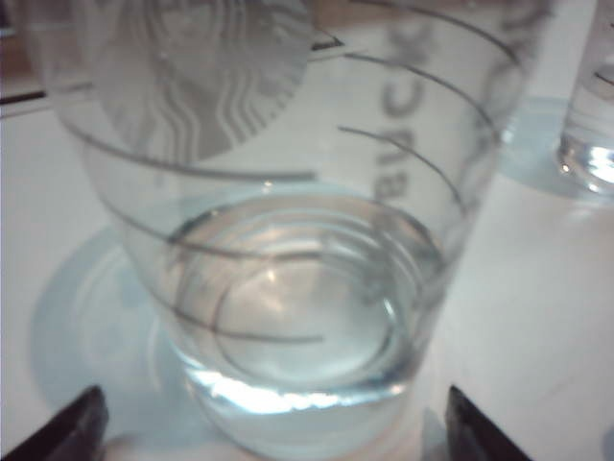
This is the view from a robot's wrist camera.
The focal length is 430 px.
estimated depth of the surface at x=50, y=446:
7.7cm
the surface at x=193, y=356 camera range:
12.8cm
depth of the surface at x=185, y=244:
16.6cm
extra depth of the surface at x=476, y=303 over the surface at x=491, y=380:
2.2cm
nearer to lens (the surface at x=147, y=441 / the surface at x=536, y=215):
The surface at x=147, y=441
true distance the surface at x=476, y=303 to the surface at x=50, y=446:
12.1cm
